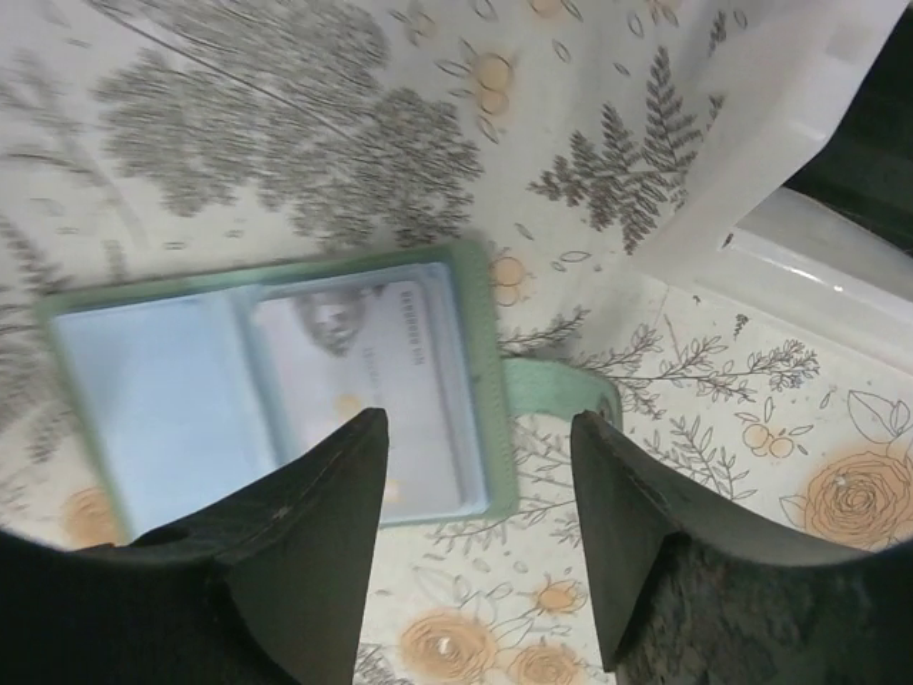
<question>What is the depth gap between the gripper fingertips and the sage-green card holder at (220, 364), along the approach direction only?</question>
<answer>Around 5.4 centimetres forward.</answer>
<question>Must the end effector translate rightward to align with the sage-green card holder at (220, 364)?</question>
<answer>No</answer>
